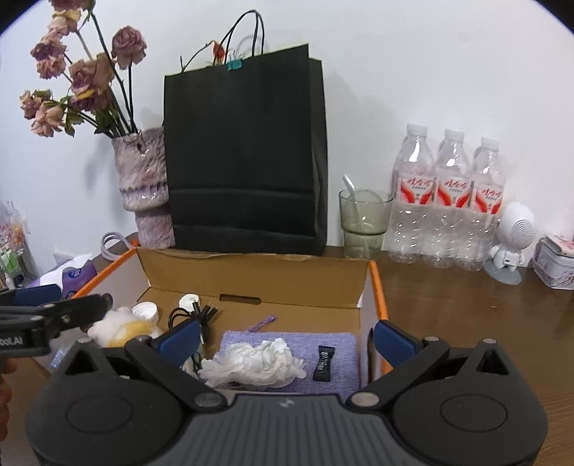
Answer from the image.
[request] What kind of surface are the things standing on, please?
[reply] A dark brown wooden tabletop
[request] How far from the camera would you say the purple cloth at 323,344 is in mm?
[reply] 263mm
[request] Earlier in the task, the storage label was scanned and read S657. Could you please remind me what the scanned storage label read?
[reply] S657
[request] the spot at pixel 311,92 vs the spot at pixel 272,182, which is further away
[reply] the spot at pixel 272,182
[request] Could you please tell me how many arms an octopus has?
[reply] An octopus has eight arms.
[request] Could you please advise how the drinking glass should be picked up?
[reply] Gently and upright, without squeezing hard
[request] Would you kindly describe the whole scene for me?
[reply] An open box holding a crumpled white plastic bag, a lavender cloth and other small items sits in front of a large black paper bag. Dried-looking flowers in a vase stand to the left, while a glass, three clear bottles and a small white device are to the right. Black gripper parts are visible along the bottom of the view.
